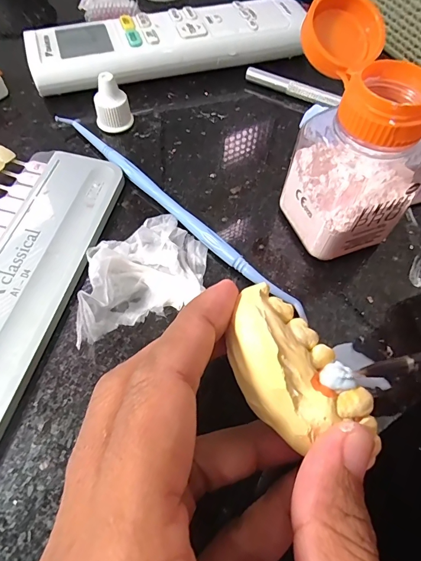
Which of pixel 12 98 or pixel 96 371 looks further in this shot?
pixel 12 98

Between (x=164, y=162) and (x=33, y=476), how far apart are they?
0.149 m

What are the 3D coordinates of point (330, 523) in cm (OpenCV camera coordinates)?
(2.6, 5.4, 7.9)

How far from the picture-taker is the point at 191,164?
0.623 ft

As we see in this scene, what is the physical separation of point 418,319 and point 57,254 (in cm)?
15.3

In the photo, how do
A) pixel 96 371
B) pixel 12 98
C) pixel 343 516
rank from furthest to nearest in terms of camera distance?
pixel 12 98
pixel 96 371
pixel 343 516

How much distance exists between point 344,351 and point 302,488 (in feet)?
0.218

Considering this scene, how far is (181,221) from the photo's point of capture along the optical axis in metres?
0.167

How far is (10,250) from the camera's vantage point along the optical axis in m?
0.151

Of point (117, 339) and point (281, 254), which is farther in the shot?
point (281, 254)

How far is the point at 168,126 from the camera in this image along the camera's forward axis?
204mm

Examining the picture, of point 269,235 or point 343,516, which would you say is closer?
point 343,516

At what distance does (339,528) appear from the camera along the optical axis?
78 millimetres

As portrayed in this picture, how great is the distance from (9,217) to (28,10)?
0.378 meters

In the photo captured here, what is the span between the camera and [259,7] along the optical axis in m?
0.230

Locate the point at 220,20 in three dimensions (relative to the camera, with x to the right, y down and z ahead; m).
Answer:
(0.006, -0.161, 0.221)

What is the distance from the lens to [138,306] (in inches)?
5.77

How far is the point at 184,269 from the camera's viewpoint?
154 millimetres

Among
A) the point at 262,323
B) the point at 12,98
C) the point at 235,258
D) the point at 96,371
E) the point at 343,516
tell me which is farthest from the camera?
the point at 12,98

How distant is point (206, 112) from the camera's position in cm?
21.1

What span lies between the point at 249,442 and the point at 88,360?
2.62 inches

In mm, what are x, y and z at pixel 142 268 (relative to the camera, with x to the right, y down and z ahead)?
(-29, -5, 153)

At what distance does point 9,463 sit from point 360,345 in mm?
133
